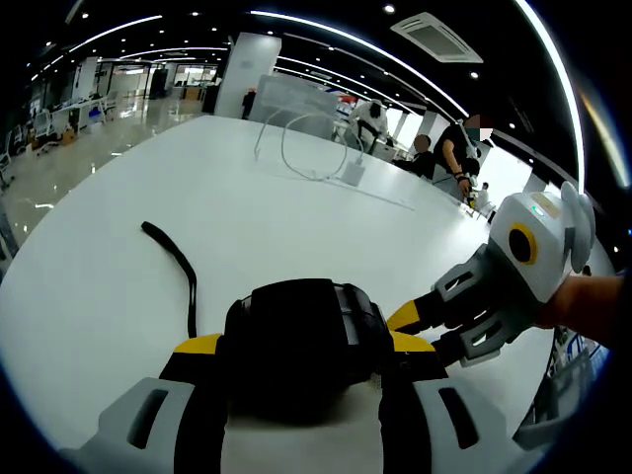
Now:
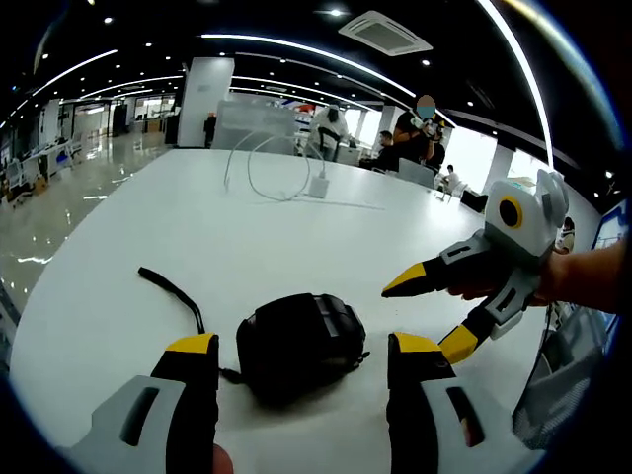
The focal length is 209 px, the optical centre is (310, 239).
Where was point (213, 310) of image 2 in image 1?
[209, 281]
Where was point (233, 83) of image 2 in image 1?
[278, 63]
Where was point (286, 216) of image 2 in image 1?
[314, 196]
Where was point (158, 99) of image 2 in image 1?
[200, 68]
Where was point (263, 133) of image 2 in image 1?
[302, 115]
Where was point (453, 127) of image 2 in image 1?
[491, 146]
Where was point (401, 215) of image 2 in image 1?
[431, 221]
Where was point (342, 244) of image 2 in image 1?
[369, 236]
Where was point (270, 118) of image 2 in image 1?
[311, 102]
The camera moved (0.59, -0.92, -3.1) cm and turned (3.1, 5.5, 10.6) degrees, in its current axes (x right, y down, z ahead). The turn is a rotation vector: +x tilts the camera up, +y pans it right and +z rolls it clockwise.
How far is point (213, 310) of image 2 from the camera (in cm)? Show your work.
In image 1: (209, 281)
Lens distortion: too large to triangulate
Estimated depth ≈ 19.2 cm
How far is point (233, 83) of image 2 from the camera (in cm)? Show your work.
In image 1: (278, 63)
Lens distortion: too large to triangulate
Estimated depth ≈ 465.9 cm
